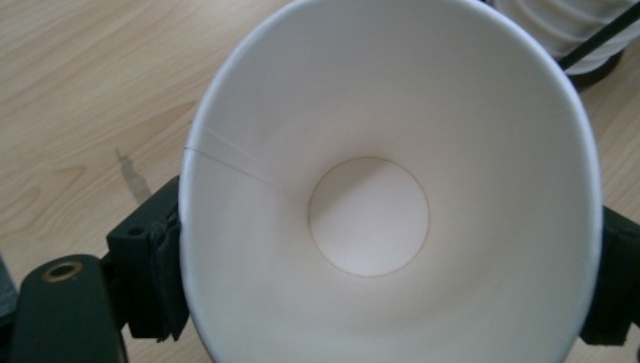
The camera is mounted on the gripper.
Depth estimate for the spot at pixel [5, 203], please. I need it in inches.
Roughly 7.2 inches from the viewpoint.
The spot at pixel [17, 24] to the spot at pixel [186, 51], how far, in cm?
They're about 10.8 centimetres apart.
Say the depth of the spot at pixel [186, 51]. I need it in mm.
Roughly 214 millimetres from the viewpoint.
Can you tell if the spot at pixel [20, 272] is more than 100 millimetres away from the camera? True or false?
True.
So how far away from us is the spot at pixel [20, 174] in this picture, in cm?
About 18.7 centimetres.
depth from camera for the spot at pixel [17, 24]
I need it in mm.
The depth is 215 millimetres.
